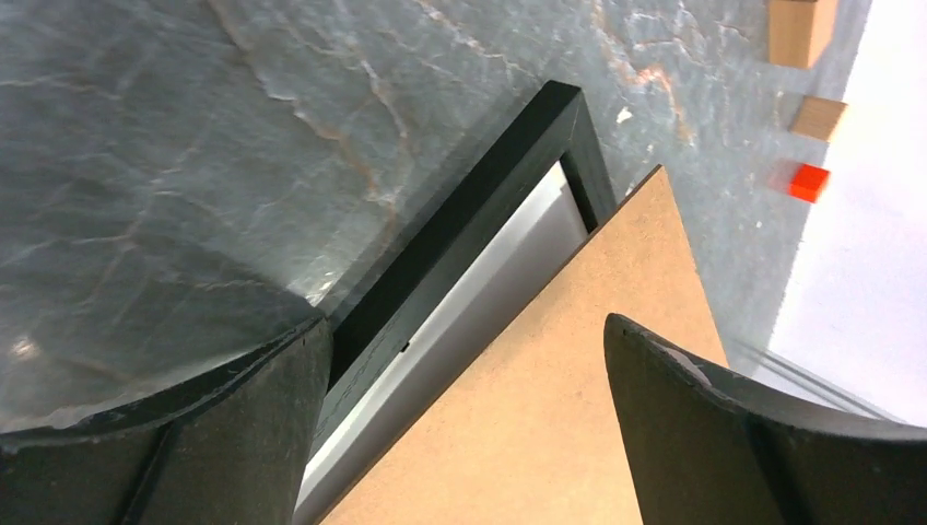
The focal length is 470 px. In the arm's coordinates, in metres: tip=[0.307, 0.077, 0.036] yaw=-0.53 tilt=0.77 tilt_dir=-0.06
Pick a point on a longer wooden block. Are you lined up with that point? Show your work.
Longer wooden block: pixel (809, 27)
Going straight down, the gripper lands at: (429, 297)
Gap right in the picture ~ 0.257 m
Gap up in the picture ~ 0.067 m
Picture right, in the arm's axes = (cos(yaw), sin(yaw)) = (cos(-0.53), sin(-0.53)) = (0.863, -0.506)
Picture up, in the arm's axes = (-sin(yaw), cos(yaw)) = (0.506, 0.863)
Move = gap right * picture right + gap up * picture up = 0.257 * (0.863, -0.506) + 0.067 * (0.506, 0.863) = (0.256, -0.072) m
Target = tip + move = (0.307, 0.077) + (0.256, -0.072) = (0.563, 0.005) m
Length of the move = sqrt(0.256**2 + (-0.072)**2) = 0.266 m
Lined up (within 0.02 m)? 0.266 >= 0.02, so no
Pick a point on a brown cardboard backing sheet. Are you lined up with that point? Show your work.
Brown cardboard backing sheet: pixel (506, 458)
Going straight down, the gripper lands at: (429, 297)
Gap right in the picture ~ 0.020 m
Gap up in the picture ~ -0.086 m
Picture right, in the arm's axes = (cos(yaw), sin(yaw)) = (cos(-0.53), sin(-0.53)) = (0.863, -0.506)
Picture up, in the arm's axes = (-sin(yaw), cos(yaw)) = (0.506, 0.863)
Move = gap right * picture right + gap up * picture up = 0.020 * (0.863, -0.506) + (-0.086) * (0.506, 0.863) = (-0.026, -0.084) m
Target = tip + move = (0.307, 0.077) + (-0.026, -0.084) = (0.281, -0.007) m
Length of the move = sqrt((-0.026)**2 + (-0.084)**2) = 0.088 m
Lined up (within 0.02 m)? 0.088 >= 0.02, so no
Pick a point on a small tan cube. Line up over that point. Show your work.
Small tan cube: pixel (819, 117)
Going straight down, the gripper lands at: (429, 297)
Gap right in the picture ~ 0.384 m
Gap up in the picture ~ -0.006 m (measured in the arm's xy plane; from this camera angle, the point appears above the landing spot)
Picture right, in the arm's axes = (cos(yaw), sin(yaw)) = (cos(-0.53), sin(-0.53)) = (0.863, -0.506)
Picture up, in the arm's axes = (-sin(yaw), cos(yaw)) = (0.506, 0.863)
Move = gap right * picture right + gap up * picture up = 0.384 * (0.863, -0.506) + (-0.006) * (0.506, 0.863) = (0.328, -0.199) m
Target = tip + move = (0.307, 0.077) + (0.328, -0.199) = (0.635, -0.122) m
Length of the move = sqrt(0.328**2 + (-0.199)**2) = 0.384 m
Lined up to begin with (within 0.02 m)? 0.384 >= 0.02, so no
